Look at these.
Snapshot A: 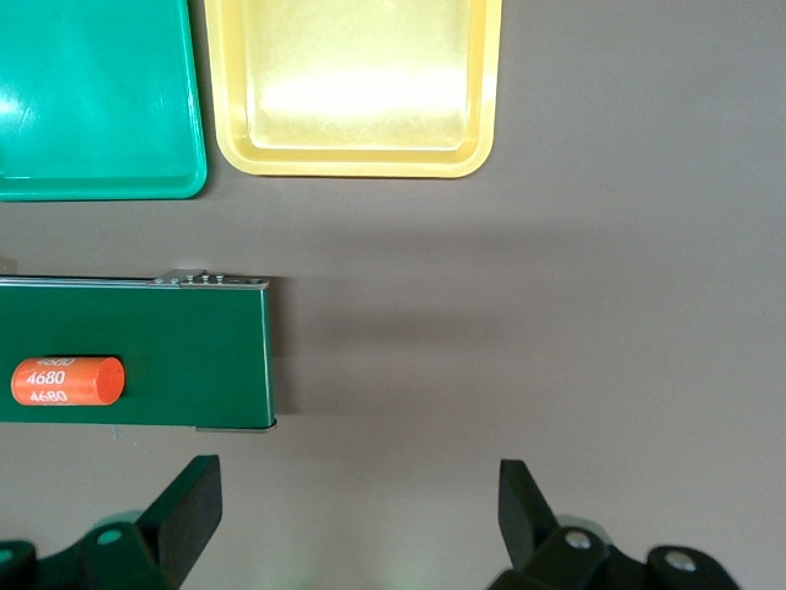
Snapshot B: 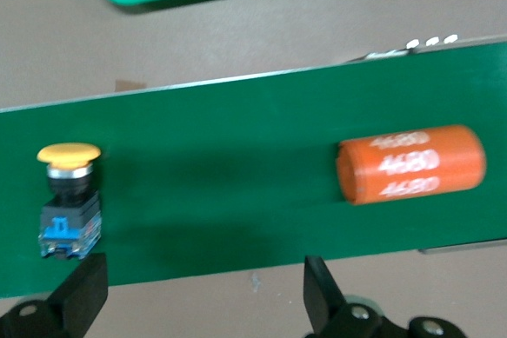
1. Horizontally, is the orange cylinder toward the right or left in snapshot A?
Left
